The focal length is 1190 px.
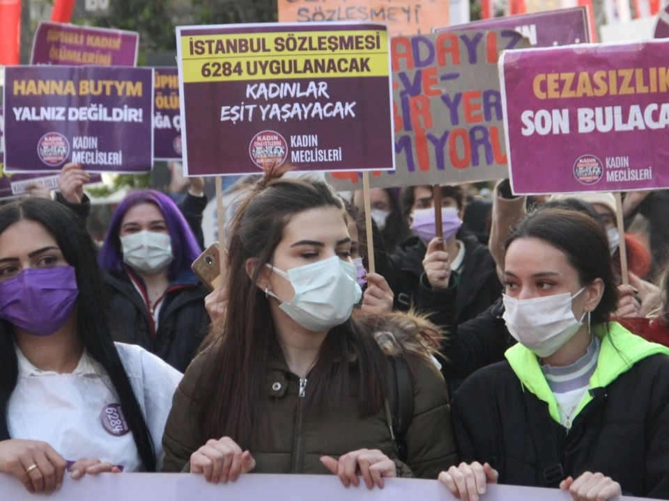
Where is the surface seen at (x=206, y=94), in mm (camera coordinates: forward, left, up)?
(5171, 554, 678)

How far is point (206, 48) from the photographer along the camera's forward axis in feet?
17.1

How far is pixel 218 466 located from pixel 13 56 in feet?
24.3

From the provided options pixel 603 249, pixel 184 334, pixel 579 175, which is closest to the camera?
pixel 603 249

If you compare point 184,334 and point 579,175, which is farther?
point 184,334

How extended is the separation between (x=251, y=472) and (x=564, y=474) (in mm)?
899

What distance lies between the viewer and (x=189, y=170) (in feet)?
16.6

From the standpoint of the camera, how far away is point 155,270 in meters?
6.07

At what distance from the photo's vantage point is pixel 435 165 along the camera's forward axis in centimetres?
586

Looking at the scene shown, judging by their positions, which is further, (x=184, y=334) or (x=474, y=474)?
(x=184, y=334)

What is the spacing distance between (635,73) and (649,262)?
3.79 ft

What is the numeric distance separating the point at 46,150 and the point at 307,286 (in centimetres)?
400

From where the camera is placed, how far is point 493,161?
19.1ft

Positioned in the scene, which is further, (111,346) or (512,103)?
(512,103)

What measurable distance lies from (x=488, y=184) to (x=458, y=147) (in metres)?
11.6

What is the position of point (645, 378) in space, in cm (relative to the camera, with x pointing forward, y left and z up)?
(346, -91, -37)

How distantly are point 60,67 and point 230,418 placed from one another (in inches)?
169

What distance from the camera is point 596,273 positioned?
3.73m

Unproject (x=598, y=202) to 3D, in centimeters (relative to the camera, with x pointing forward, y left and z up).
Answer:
(644, -143, 26)

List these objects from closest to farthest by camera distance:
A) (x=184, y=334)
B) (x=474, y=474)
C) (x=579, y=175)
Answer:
(x=474, y=474)
(x=579, y=175)
(x=184, y=334)

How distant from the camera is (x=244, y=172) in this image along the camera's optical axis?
16.7 feet

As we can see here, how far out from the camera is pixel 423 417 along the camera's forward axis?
11.5 ft

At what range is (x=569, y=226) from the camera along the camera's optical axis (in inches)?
147
